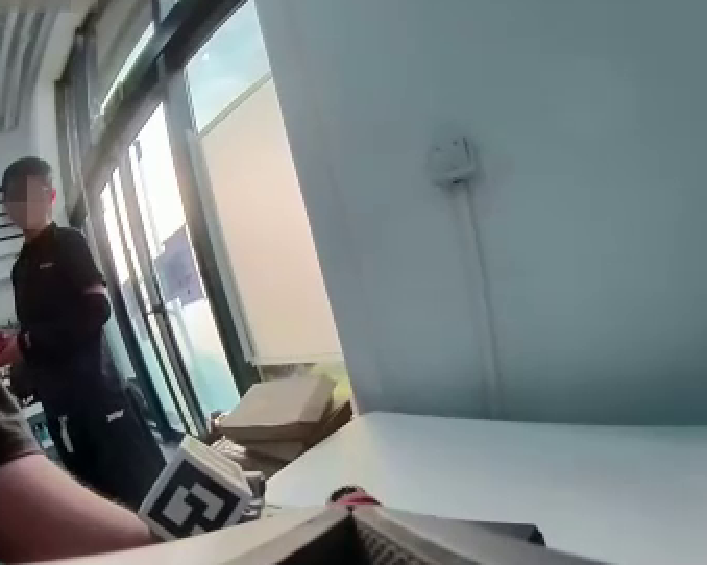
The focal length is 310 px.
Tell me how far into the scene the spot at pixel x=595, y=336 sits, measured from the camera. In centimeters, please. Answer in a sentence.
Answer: The estimated depth of the spot at pixel x=595, y=336 from the camera is 51.2 centimeters.
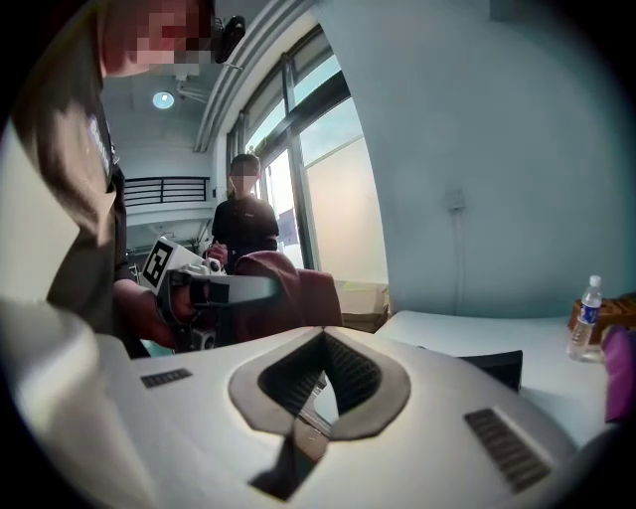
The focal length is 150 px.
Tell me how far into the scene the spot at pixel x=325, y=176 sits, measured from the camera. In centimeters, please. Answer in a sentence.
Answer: The estimated depth of the spot at pixel x=325, y=176 from the camera is 134.0 centimeters.
